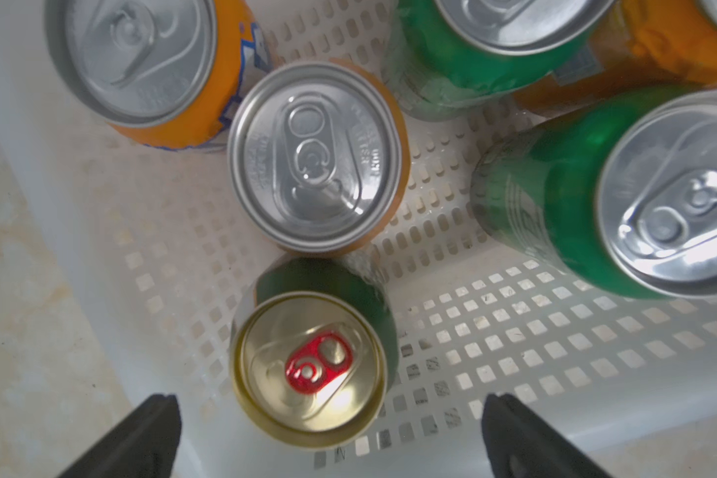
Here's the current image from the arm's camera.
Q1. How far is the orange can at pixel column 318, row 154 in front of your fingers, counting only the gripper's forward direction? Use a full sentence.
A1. Measured along the approach axis, the fingertips are short of the orange can at pixel column 318, row 154 by 0.036 meters.

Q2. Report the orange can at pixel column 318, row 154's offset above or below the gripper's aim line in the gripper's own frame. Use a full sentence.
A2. The gripper's vertical error to the orange can at pixel column 318, row 154, expressed in its own frame, is 0.056 meters up.

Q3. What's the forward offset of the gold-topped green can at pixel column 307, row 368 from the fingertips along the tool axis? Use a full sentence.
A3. The gold-topped green can at pixel column 307, row 368 lies ahead of the gripper tips, along the gripper axis, by 0.015 meters.

